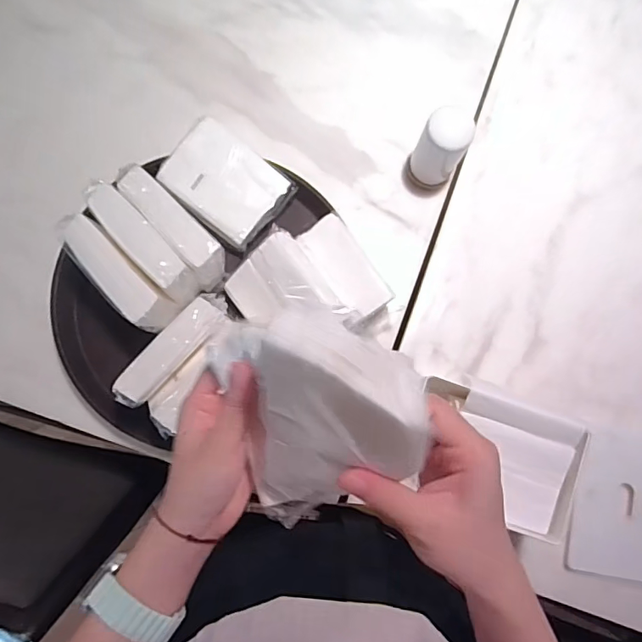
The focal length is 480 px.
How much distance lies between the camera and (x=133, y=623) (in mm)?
293

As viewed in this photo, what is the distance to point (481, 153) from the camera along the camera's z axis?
2.013 ft

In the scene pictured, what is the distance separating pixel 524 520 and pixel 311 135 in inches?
19.77

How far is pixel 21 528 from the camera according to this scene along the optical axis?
60.3 centimetres

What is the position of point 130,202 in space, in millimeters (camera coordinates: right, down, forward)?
(-186, -115, 478)

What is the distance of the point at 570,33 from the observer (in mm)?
650

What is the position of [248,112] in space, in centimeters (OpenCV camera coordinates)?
(-9.1, -26.2, 61.7)

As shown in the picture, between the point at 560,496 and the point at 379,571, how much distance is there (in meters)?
0.22

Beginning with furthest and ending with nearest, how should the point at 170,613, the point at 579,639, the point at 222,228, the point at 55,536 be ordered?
the point at 579,639 > the point at 55,536 > the point at 222,228 > the point at 170,613

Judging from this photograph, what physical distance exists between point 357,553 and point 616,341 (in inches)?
16.78

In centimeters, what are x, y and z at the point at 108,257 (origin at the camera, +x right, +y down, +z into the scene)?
(-20.6, -6.1, 47.3)

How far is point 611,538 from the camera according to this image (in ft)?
1.76

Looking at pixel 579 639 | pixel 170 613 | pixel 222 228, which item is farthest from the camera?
pixel 579 639

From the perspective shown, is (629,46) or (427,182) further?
(629,46)

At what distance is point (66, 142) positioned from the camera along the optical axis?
1.884 ft

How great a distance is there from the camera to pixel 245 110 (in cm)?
61.7

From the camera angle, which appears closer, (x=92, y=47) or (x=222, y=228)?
(x=222, y=228)

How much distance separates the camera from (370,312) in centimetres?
51.8

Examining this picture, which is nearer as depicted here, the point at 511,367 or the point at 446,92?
the point at 511,367

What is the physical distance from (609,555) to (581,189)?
446 mm

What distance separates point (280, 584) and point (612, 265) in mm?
538

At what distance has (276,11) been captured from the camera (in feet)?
2.09
